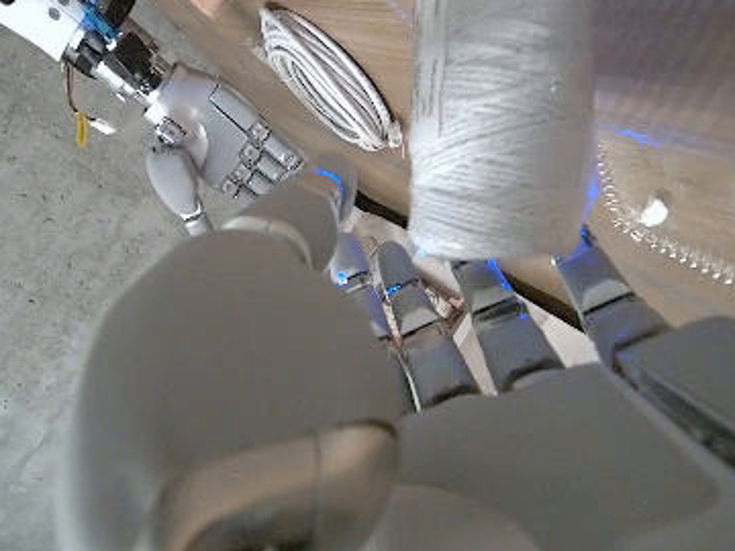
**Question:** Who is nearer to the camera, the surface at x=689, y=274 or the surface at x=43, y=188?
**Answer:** The surface at x=689, y=274, it seems.

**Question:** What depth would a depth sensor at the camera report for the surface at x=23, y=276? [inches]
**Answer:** Estimated at 32.5 inches.

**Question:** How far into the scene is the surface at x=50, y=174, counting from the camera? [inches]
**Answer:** Estimated at 31.0 inches.

